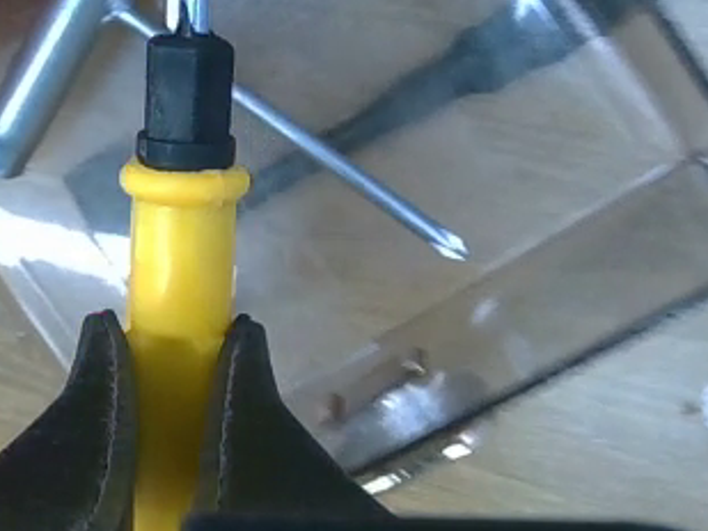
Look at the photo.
> Estimate depth: the point at [138, 234].
[1] 57 millimeters [2] 266 millimeters [3] 124 millimeters
[3]
> Check if the point at [624, 367] is closer to camera than the point at [24, 527].
[1] Yes [2] No
[2]
> What's the camera's distance to the point at [601, 191]?
[1] 98 millimeters [2] 282 millimeters [3] 167 millimeters [4] 477 millimeters
[2]
> Work out which of the point at [44, 527] and the point at [24, 255] is closer to the camera.
[1] the point at [44, 527] [2] the point at [24, 255]
[1]
> What's the straight distance from the point at [44, 527] over to the point at [24, 255]?
[1] 548 millimeters [2] 261 millimeters
[2]
> How far do you reckon the point at [601, 191] is from the point at [624, 367]?
[1] 406 millimeters [2] 210 millimeters [3] 108 millimeters [4] 56 millimeters
[4]
> Range to the point at [477, 399]?
[1] 113 millimeters [2] 173 millimeters
[2]
